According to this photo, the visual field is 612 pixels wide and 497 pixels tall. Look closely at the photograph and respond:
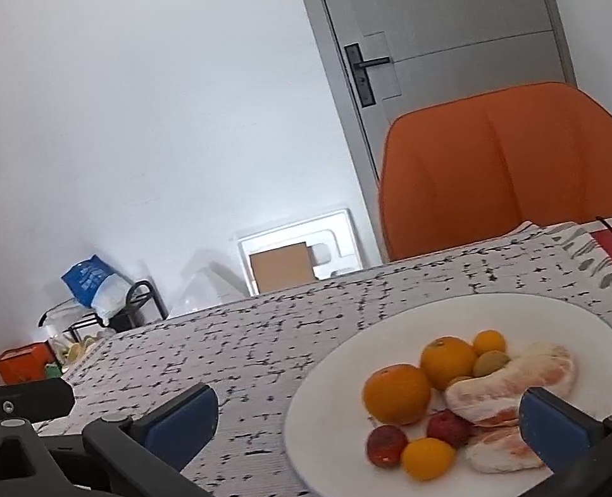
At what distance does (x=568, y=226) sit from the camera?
1.569ft

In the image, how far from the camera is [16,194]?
2.012m

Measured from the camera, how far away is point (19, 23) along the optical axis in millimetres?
1732

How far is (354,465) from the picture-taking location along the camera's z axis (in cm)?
24.4

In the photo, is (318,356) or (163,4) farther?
(163,4)

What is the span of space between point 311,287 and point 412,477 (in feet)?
1.146

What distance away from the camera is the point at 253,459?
29.7 centimetres

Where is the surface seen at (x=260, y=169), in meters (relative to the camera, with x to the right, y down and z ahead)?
(-0.175, -0.297, 1.777)

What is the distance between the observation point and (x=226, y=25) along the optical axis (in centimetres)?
161.6

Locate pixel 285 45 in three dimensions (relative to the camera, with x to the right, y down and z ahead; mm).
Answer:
(-91, -732, 1606)

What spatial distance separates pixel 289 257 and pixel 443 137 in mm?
1118

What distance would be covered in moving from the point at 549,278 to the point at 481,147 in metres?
0.422

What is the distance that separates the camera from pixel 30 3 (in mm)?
1695

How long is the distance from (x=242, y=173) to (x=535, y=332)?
62.90 inches

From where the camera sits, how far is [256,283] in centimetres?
185.4

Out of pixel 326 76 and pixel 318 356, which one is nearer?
pixel 318 356

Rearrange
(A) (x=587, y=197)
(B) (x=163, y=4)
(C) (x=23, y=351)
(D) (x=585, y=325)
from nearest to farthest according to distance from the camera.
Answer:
(D) (x=585, y=325) → (A) (x=587, y=197) → (B) (x=163, y=4) → (C) (x=23, y=351)

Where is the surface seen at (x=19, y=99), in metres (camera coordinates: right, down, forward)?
(-1.366, -0.709, 1.850)

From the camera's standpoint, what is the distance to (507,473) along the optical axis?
0.203m

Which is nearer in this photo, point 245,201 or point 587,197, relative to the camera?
point 587,197

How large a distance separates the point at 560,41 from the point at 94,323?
222.3 cm

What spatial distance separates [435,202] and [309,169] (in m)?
1.064

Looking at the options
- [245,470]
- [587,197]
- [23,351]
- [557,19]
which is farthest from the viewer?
[23,351]
